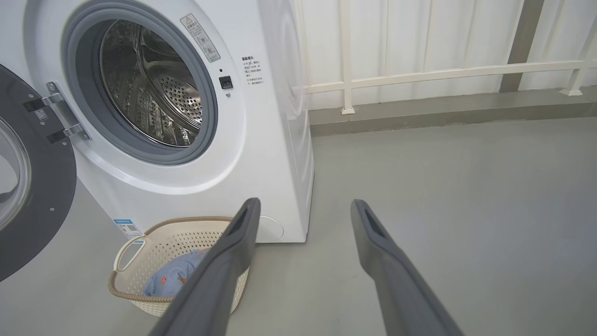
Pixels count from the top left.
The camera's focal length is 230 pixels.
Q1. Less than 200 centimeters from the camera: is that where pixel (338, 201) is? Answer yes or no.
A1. Yes.

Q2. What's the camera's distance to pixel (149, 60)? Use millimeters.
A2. Roughly 633 millimeters.

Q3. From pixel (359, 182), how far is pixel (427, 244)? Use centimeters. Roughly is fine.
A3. Roughly 31 centimeters.

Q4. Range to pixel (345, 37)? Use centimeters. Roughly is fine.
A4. Roughly 106 centimeters.

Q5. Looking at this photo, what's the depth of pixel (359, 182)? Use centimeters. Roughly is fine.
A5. Roughly 84 centimeters.

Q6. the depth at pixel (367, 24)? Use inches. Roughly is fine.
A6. Roughly 41 inches.

